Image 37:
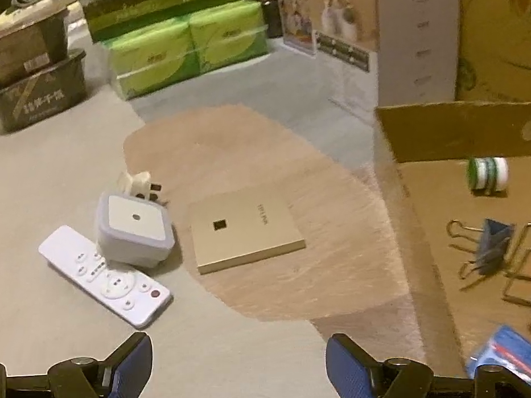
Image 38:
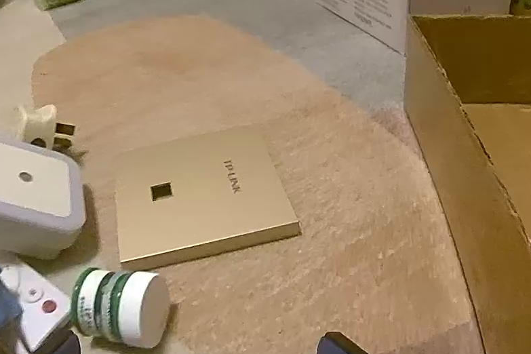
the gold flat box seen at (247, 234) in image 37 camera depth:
0.35 m
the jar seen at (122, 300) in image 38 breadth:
0.04 m
